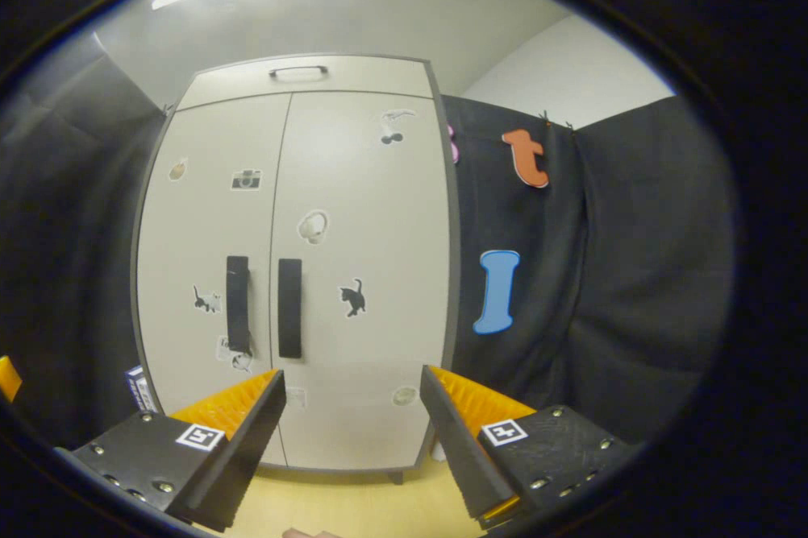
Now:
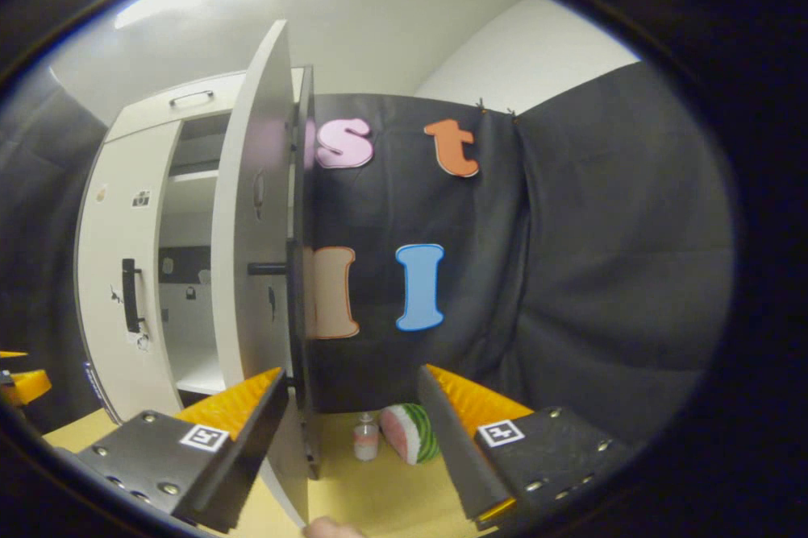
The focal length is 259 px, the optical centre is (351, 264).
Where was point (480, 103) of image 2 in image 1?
[544, 115]
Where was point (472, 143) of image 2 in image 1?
[541, 155]
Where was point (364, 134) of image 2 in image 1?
[451, 136]
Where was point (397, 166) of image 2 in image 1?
[479, 171]
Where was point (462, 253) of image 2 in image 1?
[533, 260]
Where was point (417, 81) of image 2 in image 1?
[467, 81]
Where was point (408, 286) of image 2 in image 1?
[487, 290]
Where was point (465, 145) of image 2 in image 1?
[537, 156]
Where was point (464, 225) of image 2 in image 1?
[535, 234]
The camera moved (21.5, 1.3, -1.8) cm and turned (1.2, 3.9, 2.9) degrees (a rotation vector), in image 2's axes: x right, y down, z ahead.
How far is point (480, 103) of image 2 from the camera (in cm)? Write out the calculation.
Match in image 1: (544, 115)
Lens distortion: too large to triangulate
Depth by eye ≈ 81.5 cm
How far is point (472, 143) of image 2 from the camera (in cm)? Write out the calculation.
Match in image 1: (541, 155)
Lens distortion: too large to triangulate
Depth by eye ≈ 80.7 cm
